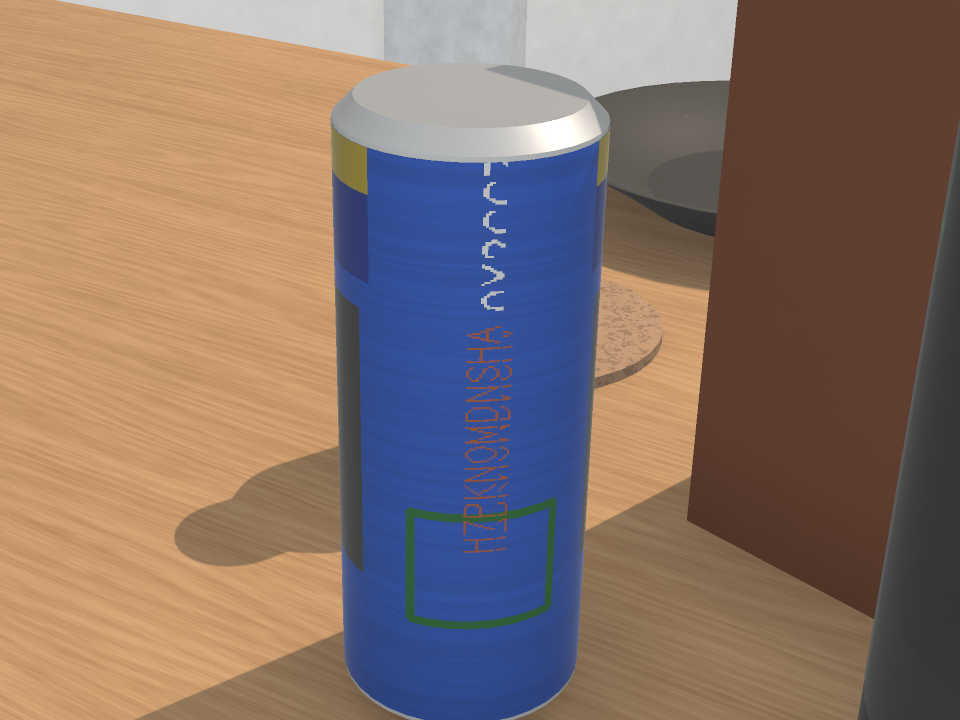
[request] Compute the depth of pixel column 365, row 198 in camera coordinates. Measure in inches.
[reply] Approx. 10.4 inches.
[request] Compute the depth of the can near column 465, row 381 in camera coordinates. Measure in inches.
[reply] Approx. 10.7 inches.
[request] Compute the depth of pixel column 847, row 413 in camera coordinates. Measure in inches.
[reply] Approx. 13.4 inches.
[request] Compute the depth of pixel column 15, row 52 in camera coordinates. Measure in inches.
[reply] Approx. 32.3 inches.
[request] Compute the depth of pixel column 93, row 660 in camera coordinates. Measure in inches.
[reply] Approx. 13.0 inches.
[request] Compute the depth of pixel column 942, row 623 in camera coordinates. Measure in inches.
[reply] Approx. 8.9 inches.
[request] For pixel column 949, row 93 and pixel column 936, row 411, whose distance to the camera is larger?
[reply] Pixel column 949, row 93.
